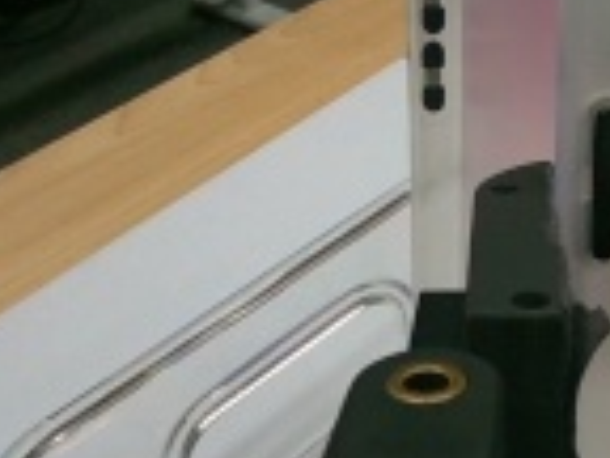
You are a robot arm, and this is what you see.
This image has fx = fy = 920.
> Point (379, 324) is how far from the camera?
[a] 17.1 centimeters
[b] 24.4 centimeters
b
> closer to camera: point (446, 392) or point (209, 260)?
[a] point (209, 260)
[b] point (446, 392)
b
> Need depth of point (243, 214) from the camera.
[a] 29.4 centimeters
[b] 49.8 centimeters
a
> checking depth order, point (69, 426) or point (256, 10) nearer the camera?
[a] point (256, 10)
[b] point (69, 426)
b
